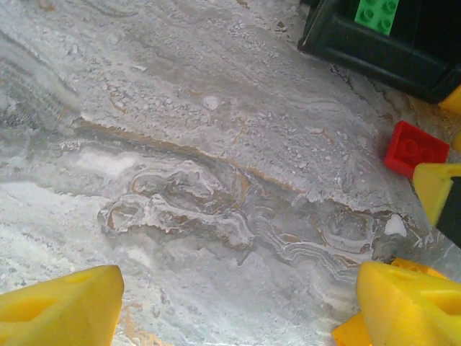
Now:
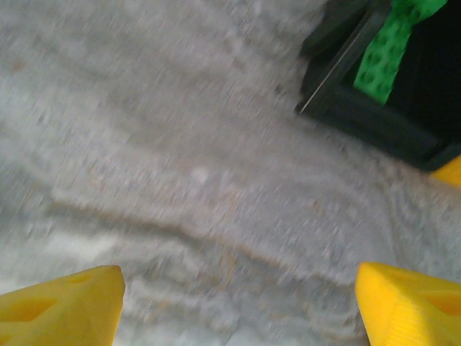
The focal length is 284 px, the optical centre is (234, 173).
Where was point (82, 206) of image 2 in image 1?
[107, 126]
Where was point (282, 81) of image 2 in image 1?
[284, 18]
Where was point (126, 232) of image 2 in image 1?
[146, 150]
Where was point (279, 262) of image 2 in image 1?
[291, 185]
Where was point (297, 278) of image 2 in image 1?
[311, 201]
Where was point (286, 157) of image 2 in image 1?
[292, 87]
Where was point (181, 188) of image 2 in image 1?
[195, 113]
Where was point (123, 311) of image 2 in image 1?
[146, 223]
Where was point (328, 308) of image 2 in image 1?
[344, 234]
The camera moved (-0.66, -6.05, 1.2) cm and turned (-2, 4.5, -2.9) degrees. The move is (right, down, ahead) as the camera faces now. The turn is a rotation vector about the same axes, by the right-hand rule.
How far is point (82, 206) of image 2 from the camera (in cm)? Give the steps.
Same point in image 1: (107, 126)
Lens distortion: small
Without the rotation = (107, 126) rotated by (2, -4.5, 2.9) degrees = (81, 106)
Parallax in y = 106 − 206 = -100 px
Pixels from centre = 106 − 173 = -67 px
Depth = (focal length × move down − pixels from centre × move ahead) / parallax = (284 × (-6.05) − (-67) × 1.2) / (-100) = (-1718.2 − (-80.4)) / (-100) = -1637.8 / (-100) = 16.4 cm
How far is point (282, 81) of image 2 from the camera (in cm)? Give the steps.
Same point in image 1: (284, 18)
Lens distortion: small
Without the rotation = (284, 18) rotated by (2, -4.5, 2.9) degrees = (270, 9)
Parallax in y = 9 − 81 = -72 px
Pixels from centre = 9 − 173 = -164 px
Depth = (focal length × move down − pixels from centre × move ahead) / parallax = (284 × (-6.05) − (-164) × 1.2) / (-72) = (-1718.2 − (-196.8)) / (-72) = -1521.4 / (-72) = 21.1 cm
